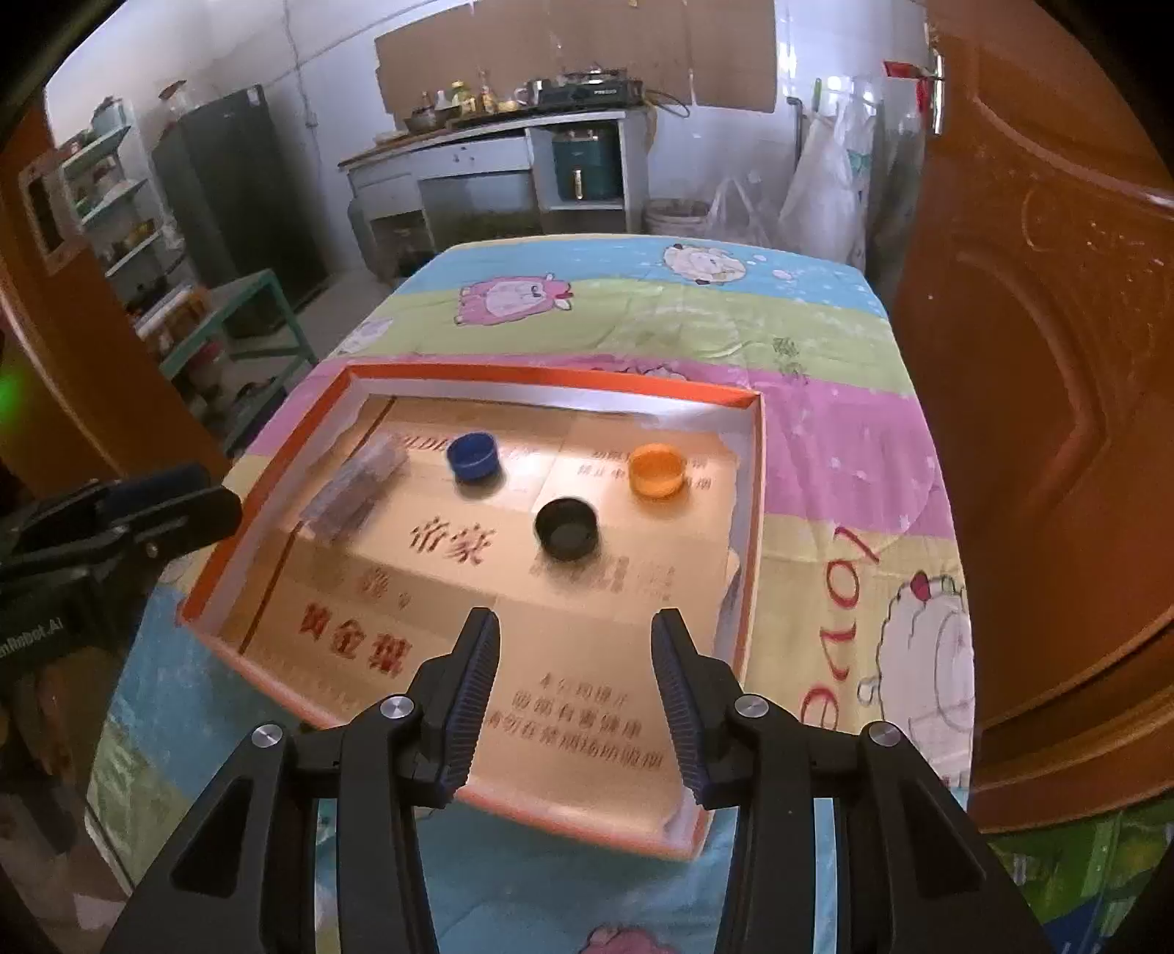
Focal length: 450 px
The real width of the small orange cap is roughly three centimetres.
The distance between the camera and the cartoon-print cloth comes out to eighteen centimetres.
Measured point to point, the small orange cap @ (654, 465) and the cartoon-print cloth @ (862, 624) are fourteen centimetres apart.
